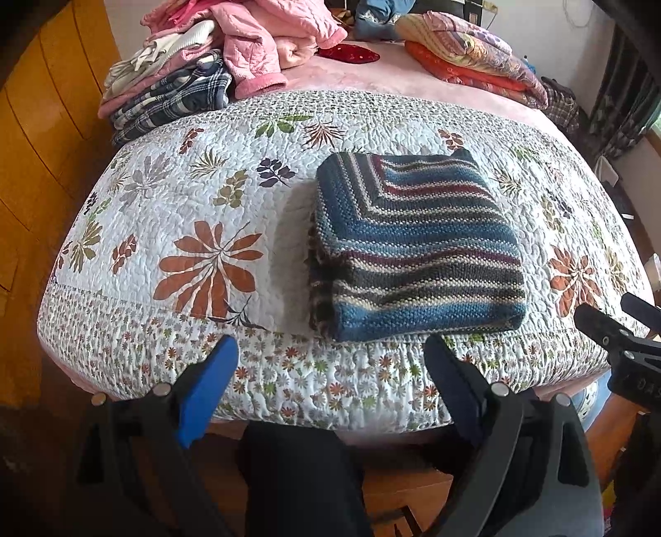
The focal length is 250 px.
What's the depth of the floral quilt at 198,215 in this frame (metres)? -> The depth is 0.364 metres.
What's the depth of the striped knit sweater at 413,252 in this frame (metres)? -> The depth is 0.263 metres.
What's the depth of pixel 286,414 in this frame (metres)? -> The depth is 0.231 metres.
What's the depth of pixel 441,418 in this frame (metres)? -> The depth is 0.225 metres.
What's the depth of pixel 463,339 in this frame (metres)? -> The depth is 0.261 metres.
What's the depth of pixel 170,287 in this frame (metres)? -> The depth is 0.307 metres.
